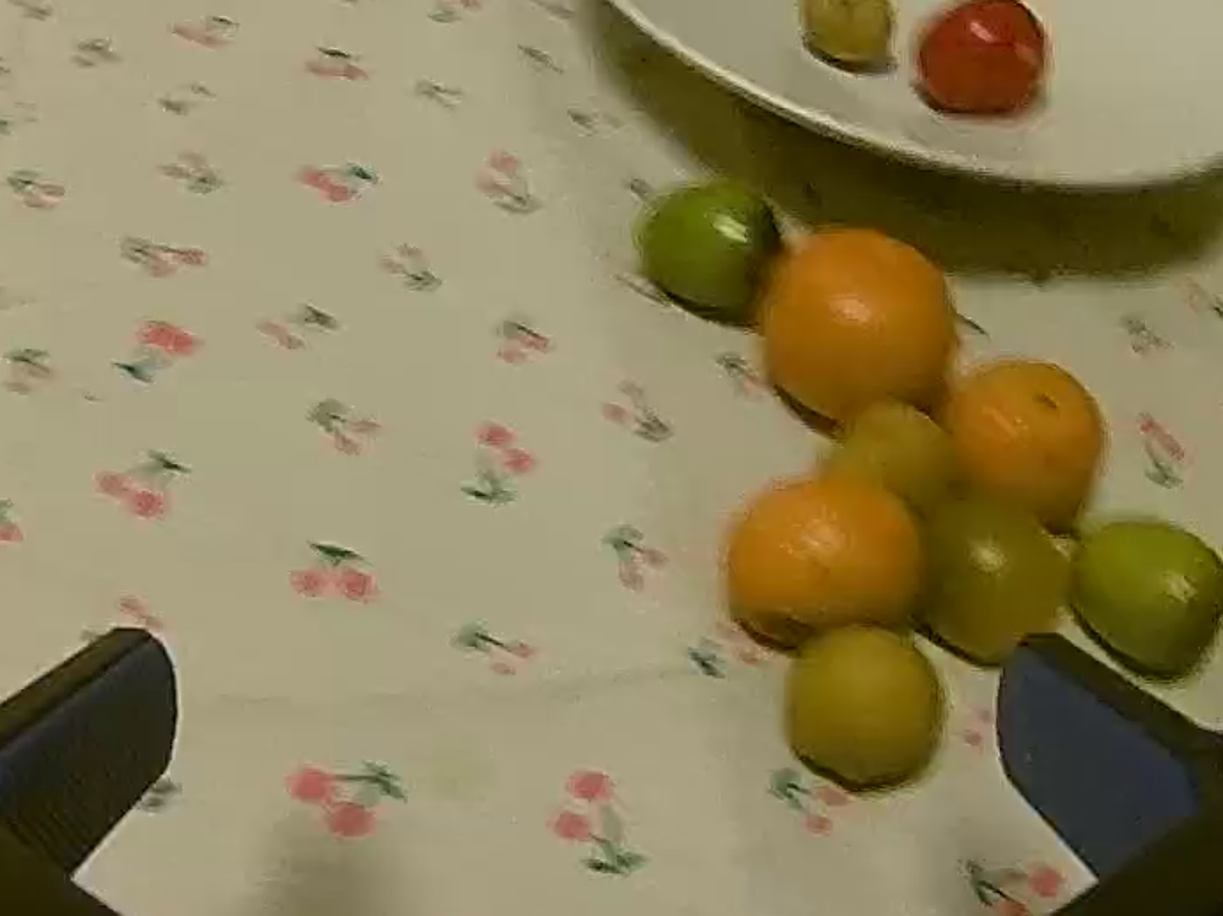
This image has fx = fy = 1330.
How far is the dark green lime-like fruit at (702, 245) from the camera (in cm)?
28.6
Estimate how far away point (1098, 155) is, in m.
0.32
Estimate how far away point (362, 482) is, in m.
0.25
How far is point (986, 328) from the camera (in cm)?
30.2
